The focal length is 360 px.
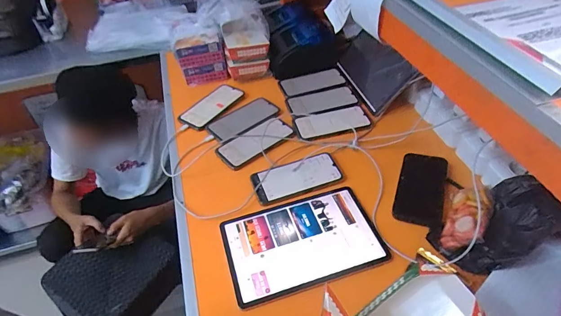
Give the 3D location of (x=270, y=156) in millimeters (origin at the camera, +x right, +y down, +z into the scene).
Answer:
(-20, -3, 761)

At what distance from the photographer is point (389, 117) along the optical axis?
0.832 meters

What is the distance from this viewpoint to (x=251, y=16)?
36.90 inches

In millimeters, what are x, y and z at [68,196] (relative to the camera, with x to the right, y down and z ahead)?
(-719, 129, 1223)

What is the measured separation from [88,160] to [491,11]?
106.8cm

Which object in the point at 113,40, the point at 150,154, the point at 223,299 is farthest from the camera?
the point at 150,154

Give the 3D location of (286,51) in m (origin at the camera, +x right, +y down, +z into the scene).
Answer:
(0.016, -0.276, 0.937)

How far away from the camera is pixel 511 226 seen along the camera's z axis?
0.505m

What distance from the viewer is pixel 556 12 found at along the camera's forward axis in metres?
0.472

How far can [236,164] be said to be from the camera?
2.466 ft

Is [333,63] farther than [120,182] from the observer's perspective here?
No

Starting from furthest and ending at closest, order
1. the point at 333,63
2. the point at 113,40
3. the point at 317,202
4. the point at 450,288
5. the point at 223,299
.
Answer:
the point at 113,40
the point at 333,63
the point at 317,202
the point at 223,299
the point at 450,288

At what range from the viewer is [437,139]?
0.695 meters

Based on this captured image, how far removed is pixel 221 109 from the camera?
34.93 inches

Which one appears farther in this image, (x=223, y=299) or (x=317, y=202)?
(x=317, y=202)

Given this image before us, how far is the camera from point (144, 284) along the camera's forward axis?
3.236 feet

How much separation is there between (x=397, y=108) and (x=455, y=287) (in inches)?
19.99

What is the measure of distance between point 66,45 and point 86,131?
0.329 metres

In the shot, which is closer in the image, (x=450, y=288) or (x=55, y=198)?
(x=450, y=288)

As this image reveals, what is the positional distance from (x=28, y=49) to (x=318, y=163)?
3.397 feet

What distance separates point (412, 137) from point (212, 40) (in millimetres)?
541

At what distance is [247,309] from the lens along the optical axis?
532 mm

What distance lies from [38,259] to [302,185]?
132.3 centimetres
